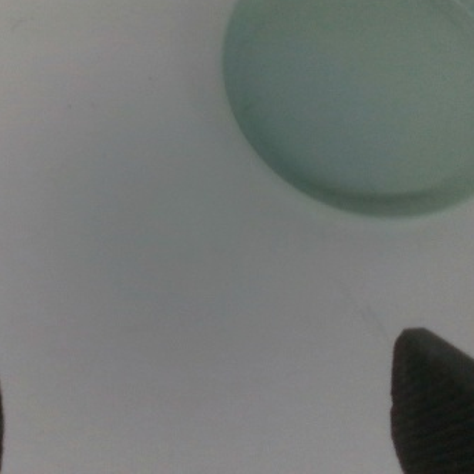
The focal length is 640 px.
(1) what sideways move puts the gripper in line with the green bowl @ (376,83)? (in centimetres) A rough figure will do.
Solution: Right: 12 centimetres
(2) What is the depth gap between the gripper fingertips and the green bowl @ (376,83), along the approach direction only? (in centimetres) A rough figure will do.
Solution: About 30 centimetres
